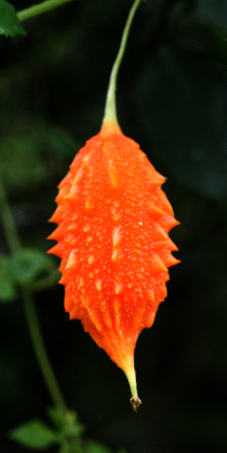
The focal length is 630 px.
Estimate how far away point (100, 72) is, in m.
0.247
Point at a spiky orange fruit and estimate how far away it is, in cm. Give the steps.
Location: (113, 242)
Endpoints: (108, 124), (135, 405)
Span in pixels = √((135 − 108)² + (405 − 124)²) = 282 px
Physical span ≈ 6.0 cm
Depth = focal length × physical span / span in pixels = 630 × 6.0 / 282 = 13.4 cm
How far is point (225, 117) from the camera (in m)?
0.200
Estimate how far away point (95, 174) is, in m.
0.138
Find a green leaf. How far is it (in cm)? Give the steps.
Location: (34, 435)
Endpoints: (9, 432), (57, 437)
Span in pixels = √((57 − 9)² + (437 − 432)²) = 48 px
Physical span ≈ 1.4 cm
Depth = focal length × physical span / span in pixels = 630 × 1.4 / 48 = 18.4 cm
